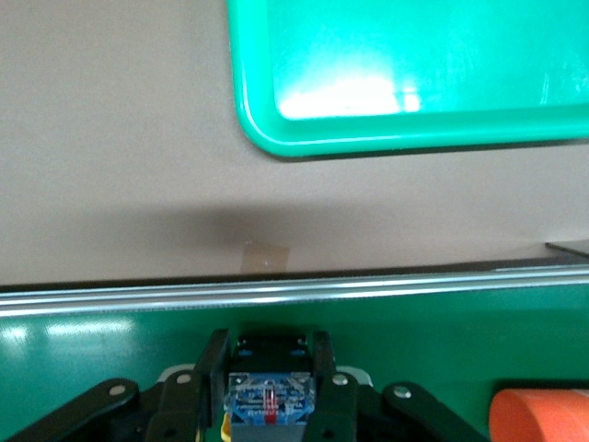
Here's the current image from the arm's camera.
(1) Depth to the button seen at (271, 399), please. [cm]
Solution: approx. 13.7 centimeters
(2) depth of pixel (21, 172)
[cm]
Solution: approx. 22.5 centimeters
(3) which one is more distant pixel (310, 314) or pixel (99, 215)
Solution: pixel (99, 215)
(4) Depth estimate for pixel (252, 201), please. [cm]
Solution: approx. 23.0 centimeters
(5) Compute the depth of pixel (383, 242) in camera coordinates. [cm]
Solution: approx. 23.5 centimeters
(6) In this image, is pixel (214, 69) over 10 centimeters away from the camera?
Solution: yes
